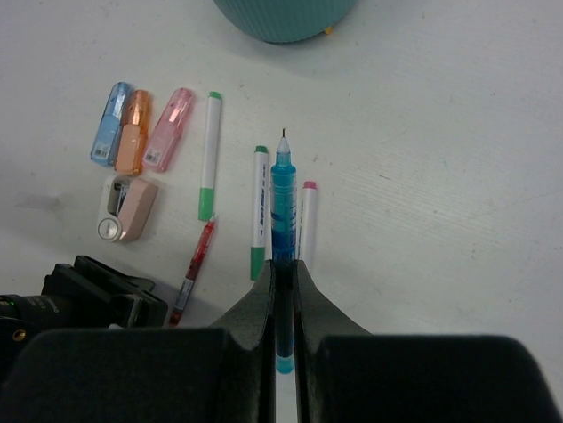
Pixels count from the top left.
How far back from the lens is the surface at 533,56?
a: 63 centimetres
b: 29 centimetres
c: 13 centimetres
-> b
The surface at 358,181 is how far from the camera?
a: 31 centimetres
b: 91 centimetres
c: 155 centimetres
d: 53 centimetres
-> a
How far do you reckon the surface at 533,56 is from the surface at 358,181?
a: 18 centimetres
b: 50 centimetres
c: 85 centimetres
d: 30 centimetres
-> a
